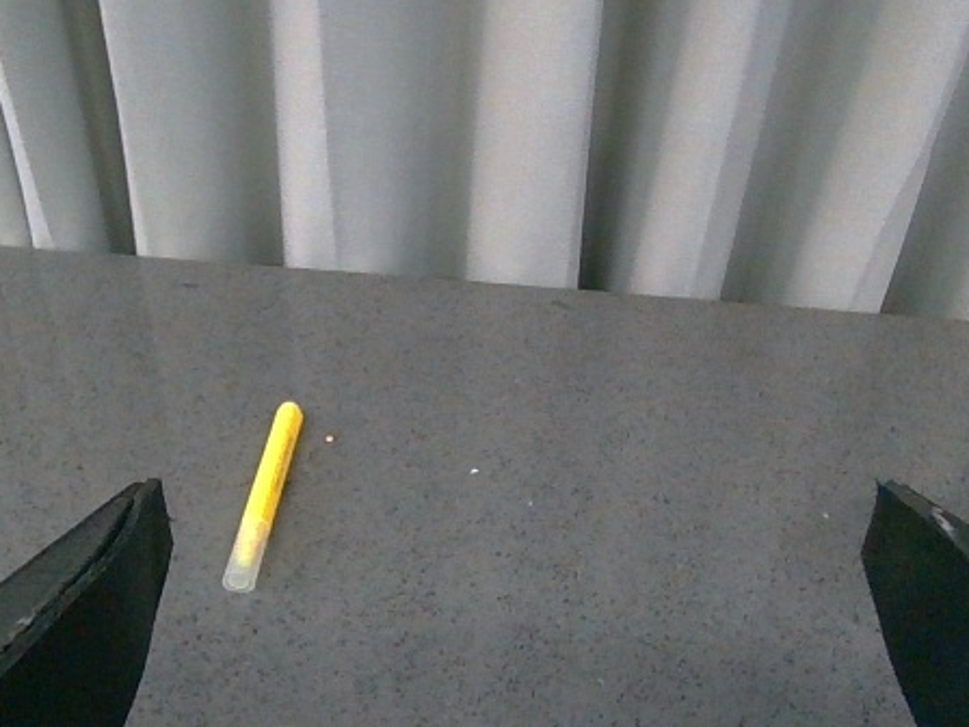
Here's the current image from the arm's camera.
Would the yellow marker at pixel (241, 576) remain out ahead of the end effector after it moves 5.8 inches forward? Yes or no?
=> yes
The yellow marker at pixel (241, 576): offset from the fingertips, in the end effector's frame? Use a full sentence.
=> The hand-frame displacement from the fingertips to the yellow marker at pixel (241, 576) is 98 millimetres to the left, 232 millimetres down and 218 millimetres forward.
